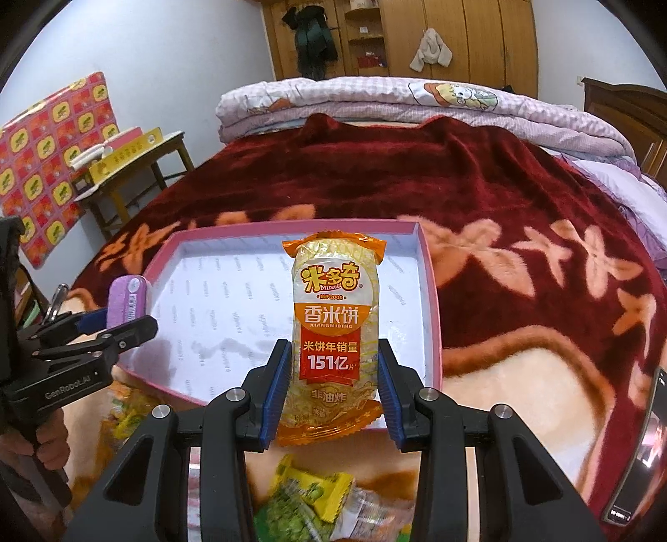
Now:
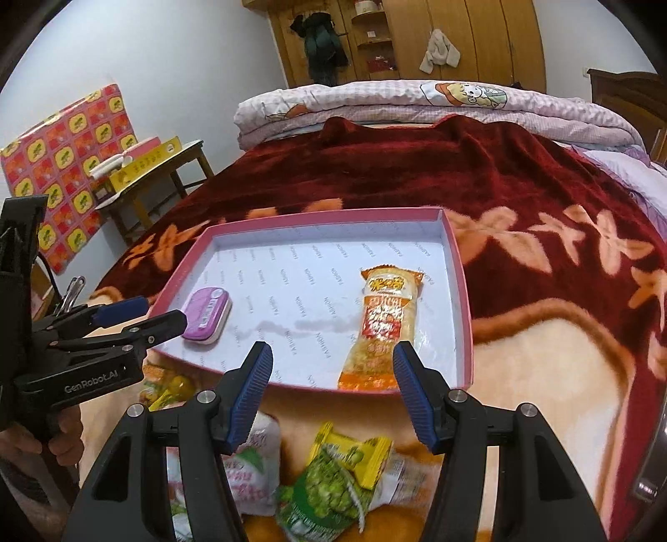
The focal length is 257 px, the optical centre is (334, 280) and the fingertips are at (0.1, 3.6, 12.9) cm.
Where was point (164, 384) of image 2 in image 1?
[131, 403]
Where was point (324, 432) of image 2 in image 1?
[285, 464]
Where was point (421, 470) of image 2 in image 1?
[381, 508]
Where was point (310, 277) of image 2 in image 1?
[275, 292]
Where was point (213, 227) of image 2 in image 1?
[180, 233]
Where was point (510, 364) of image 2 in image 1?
[482, 396]
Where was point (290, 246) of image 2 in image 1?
[256, 257]
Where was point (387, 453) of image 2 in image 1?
[349, 488]
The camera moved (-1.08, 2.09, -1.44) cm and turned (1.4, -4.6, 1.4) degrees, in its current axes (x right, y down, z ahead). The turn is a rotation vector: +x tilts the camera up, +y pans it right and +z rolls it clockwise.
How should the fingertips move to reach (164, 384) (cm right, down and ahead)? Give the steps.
In image 1: (131, 403)
Lens distortion: too large to triangulate
Estimated depth ~ 17.0 cm
Right of the camera ~ -14.4 cm
Down from the camera ~ 8.9 cm
From the fingertips = (right, down, depth) - fingertips = (-14.4, 8.9, 17.0) - (0.1, 3.6, 12.9) = (-14.5, 5.3, 4.1) cm
Between the fingers? no
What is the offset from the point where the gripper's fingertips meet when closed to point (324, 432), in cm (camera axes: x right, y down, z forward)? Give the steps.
In image 1: (285, 464)
Lens distortion: too large to triangulate
Estimated depth ~ 13.9 cm
Right of the camera ~ -0.6 cm
Down from the camera ~ 9.4 cm
From the fingertips = (right, down, depth) - fingertips = (-0.6, 9.4, 13.9) - (0.1, 3.6, 12.9) = (-0.7, 5.8, 1.0) cm
Between the fingers? no
